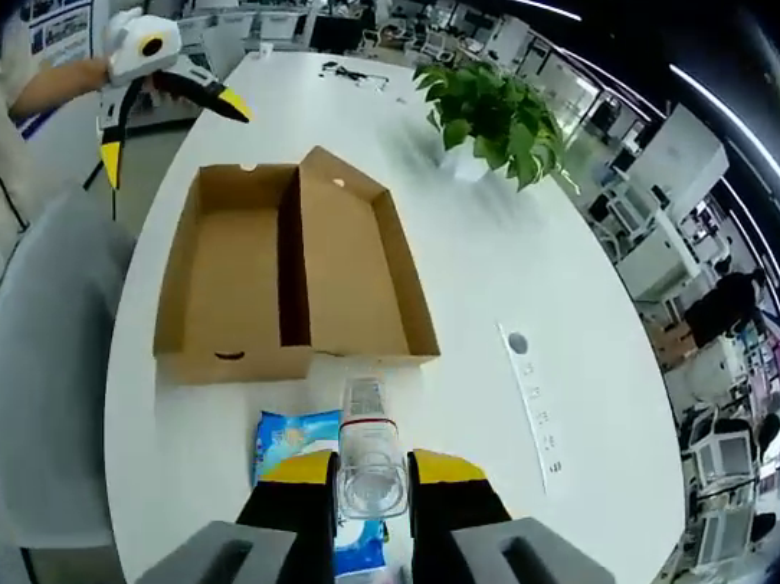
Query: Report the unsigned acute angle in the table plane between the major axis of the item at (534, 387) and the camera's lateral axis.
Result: 76°
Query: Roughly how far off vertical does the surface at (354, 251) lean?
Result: 59°
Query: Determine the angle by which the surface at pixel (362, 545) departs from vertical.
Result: 90°
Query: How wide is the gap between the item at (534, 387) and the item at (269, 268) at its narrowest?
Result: 0.149 meters
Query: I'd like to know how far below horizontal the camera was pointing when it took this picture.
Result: 51°
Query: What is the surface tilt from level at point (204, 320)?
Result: 0°
